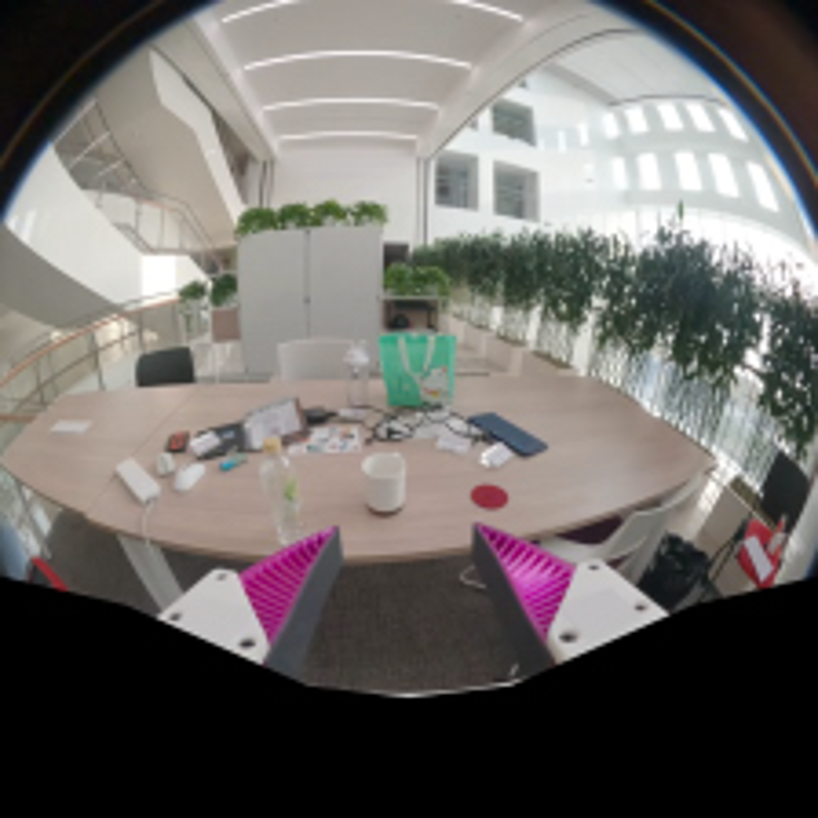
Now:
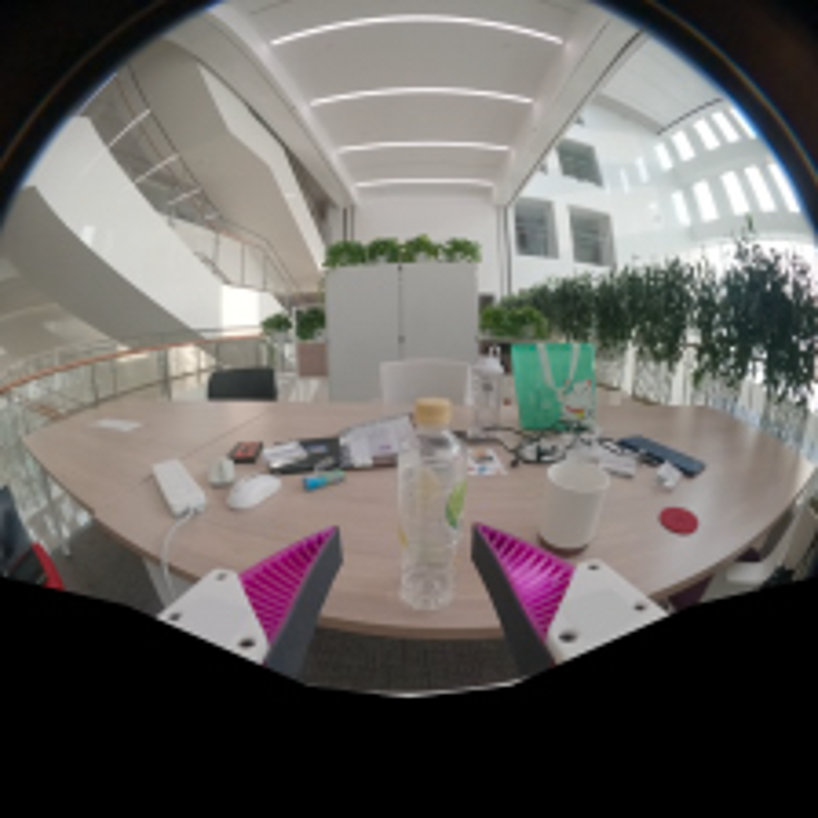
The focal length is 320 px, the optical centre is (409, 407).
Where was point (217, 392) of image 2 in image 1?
[144, 379]
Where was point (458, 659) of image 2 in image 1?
[361, 592]
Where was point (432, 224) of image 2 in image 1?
[351, 175]
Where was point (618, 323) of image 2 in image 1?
[525, 283]
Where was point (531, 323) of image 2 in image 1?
[434, 282]
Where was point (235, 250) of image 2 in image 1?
[155, 216]
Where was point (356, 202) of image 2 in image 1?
[276, 156]
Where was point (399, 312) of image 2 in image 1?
[306, 274]
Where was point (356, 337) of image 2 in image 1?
[265, 300]
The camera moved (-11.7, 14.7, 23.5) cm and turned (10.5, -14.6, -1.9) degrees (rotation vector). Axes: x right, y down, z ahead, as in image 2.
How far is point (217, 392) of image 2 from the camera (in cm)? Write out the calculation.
In image 1: (144, 379)
Lens distortion: too large to triangulate
Depth by eye ≈ 167.8 cm
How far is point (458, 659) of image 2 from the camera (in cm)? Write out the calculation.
In image 1: (361, 592)
Lens distortion: too large to triangulate
Depth by eye ≈ 84.6 cm
